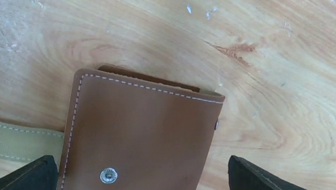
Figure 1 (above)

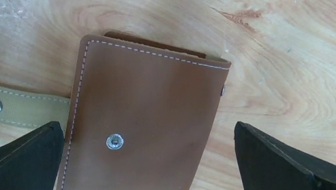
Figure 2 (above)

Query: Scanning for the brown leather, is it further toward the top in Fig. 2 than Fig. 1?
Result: Yes.
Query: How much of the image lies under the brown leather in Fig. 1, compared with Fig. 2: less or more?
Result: Less.
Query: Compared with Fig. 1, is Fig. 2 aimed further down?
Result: Yes.
